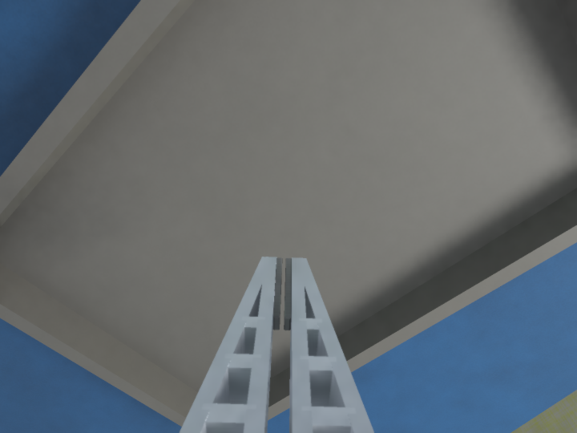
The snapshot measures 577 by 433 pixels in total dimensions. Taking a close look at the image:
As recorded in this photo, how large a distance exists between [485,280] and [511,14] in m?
0.098

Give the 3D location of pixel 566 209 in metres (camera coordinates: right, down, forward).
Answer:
(0.111, -0.003, 0.150)

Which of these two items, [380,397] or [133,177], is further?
[380,397]

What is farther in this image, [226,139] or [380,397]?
[380,397]

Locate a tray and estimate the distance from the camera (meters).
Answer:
[289,163], 0.149 meters

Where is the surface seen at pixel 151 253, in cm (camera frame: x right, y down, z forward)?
(-6.2, 1.7, 17.0)

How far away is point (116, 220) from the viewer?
0.162 m

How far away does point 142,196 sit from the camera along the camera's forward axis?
0.157 meters

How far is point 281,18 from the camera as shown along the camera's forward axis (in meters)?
0.126

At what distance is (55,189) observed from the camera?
0.509 ft

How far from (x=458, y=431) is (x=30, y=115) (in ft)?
0.930

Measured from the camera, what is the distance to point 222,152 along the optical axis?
147 millimetres

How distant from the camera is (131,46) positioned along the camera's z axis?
114 mm

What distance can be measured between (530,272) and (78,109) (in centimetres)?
20.0

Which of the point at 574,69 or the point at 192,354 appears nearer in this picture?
the point at 574,69

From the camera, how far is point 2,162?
0.502 feet

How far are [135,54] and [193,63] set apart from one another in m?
0.022

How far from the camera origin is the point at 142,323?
0.623 feet
